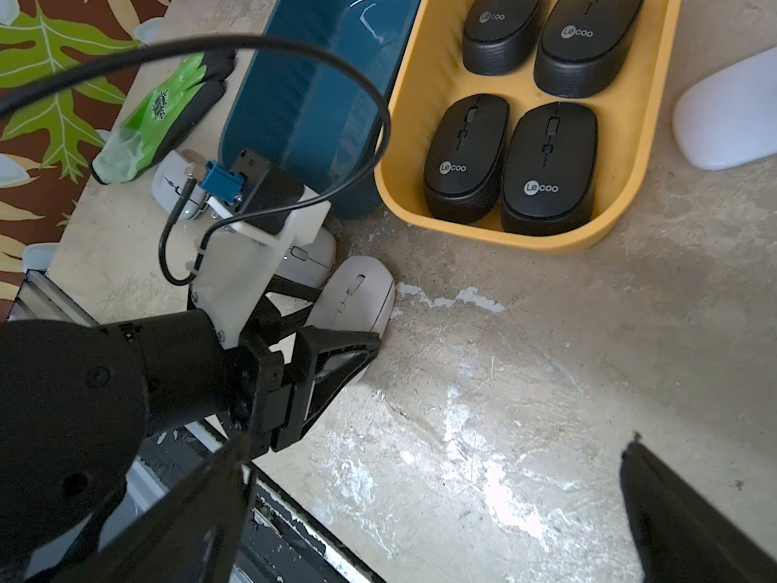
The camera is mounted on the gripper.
When the black mouse near (593, 19) is dragged toward the photo's centre, which side of it leads, right or left?
Left.
Would an arrow drawn from the gripper pointing toward the black mouse near (593, 19) aim to the right or left?
Right.
